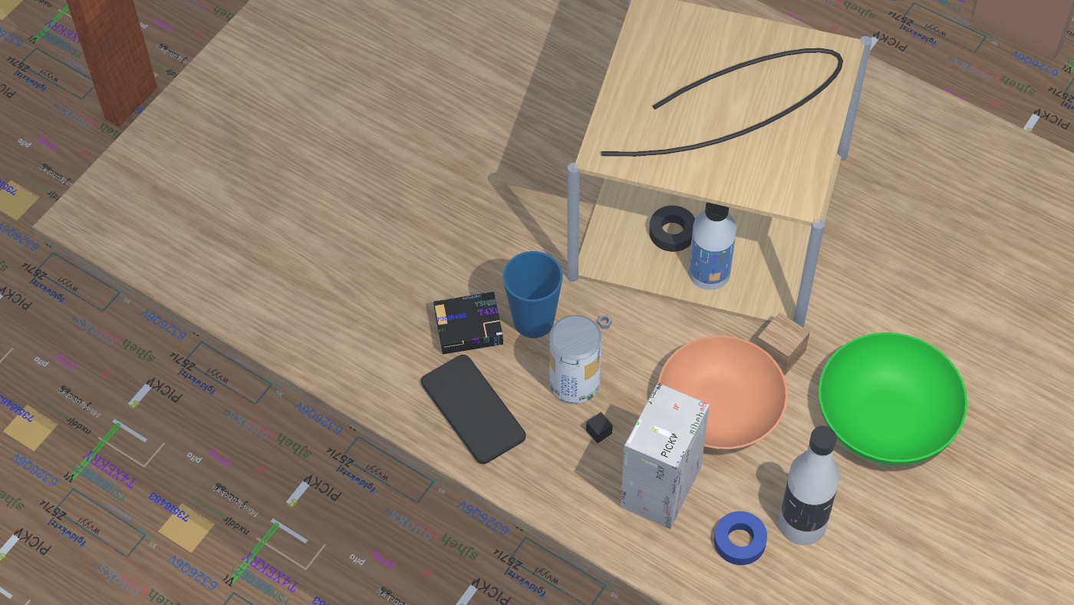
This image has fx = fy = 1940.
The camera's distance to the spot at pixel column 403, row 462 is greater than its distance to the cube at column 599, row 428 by 2.9 feet.
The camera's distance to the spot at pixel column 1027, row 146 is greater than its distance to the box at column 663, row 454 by 1.5 feet.
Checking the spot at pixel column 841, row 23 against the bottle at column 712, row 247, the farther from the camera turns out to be the spot at pixel column 841, row 23.
